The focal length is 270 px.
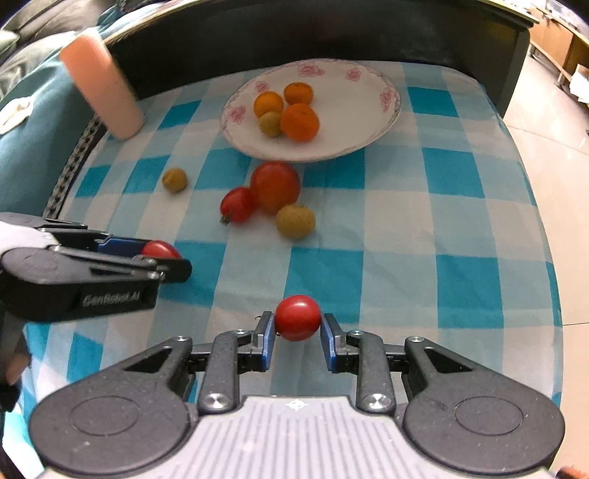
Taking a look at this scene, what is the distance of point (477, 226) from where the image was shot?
191 mm

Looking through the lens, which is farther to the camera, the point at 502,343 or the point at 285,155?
the point at 285,155

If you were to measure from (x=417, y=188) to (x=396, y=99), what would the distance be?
0.307 ft

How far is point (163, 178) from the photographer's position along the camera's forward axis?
9.93 inches

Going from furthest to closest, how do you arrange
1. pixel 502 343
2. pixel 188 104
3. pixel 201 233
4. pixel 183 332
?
1. pixel 188 104
2. pixel 201 233
3. pixel 183 332
4. pixel 502 343

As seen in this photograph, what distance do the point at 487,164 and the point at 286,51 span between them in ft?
0.962

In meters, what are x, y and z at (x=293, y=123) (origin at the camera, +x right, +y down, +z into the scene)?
(-0.003, -0.122, 0.231)

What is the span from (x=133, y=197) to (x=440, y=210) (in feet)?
1.051

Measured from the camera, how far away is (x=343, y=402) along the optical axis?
0.057 meters

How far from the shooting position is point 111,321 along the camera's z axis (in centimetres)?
21.6

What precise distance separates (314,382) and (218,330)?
0.082 metres

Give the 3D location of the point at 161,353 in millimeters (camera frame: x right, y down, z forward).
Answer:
(-44, 32, 79)

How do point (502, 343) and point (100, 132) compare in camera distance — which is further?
point (100, 132)

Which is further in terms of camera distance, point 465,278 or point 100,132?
point 100,132

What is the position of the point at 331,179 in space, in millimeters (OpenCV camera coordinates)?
(32, -69, 236)

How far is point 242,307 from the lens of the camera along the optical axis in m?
0.203

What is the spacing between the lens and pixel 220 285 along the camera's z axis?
0.698 feet

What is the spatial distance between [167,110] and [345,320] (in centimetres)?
39.0

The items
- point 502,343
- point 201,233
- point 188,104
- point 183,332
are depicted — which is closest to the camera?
point 502,343

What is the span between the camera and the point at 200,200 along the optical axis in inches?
9.96

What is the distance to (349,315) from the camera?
18.6 centimetres

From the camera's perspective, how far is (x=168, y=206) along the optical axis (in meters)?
0.258

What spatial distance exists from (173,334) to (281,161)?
0.167 meters
